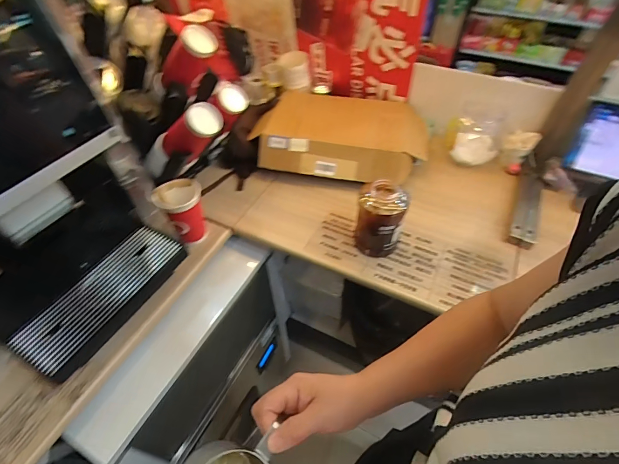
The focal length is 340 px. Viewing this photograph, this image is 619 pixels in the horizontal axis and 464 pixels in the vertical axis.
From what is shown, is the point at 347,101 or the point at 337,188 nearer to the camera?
the point at 337,188

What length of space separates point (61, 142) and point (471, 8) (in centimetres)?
232.1

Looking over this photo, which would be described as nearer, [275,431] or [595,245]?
[595,245]

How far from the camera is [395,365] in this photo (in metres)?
0.39

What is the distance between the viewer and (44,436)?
53.2 centimetres

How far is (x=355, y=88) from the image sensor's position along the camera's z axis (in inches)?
40.01

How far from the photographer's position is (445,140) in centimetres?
90.5

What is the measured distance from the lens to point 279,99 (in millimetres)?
994

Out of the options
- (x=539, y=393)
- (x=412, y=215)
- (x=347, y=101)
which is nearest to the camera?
(x=539, y=393)

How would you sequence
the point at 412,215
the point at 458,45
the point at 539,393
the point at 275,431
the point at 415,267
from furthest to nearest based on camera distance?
the point at 458,45, the point at 412,215, the point at 415,267, the point at 275,431, the point at 539,393

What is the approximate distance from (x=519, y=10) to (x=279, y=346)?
7.264 feet

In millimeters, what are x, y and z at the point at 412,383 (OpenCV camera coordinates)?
(116, 171, 383)

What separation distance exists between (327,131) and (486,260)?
1.844 ft

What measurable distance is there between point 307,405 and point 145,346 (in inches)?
19.12

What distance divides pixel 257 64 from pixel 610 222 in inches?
39.57

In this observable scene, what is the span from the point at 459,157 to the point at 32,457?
105.6 cm

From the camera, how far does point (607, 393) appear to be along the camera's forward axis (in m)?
0.19

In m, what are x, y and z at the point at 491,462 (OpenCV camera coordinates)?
(0.121, 0.153, 0.226)

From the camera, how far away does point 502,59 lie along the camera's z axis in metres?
2.22

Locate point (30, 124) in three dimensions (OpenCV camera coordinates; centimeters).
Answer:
(-73.3, -28.3, 89.4)

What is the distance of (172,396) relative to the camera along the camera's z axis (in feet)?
2.81

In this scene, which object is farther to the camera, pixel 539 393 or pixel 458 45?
pixel 458 45

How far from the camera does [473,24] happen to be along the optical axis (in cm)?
216.6
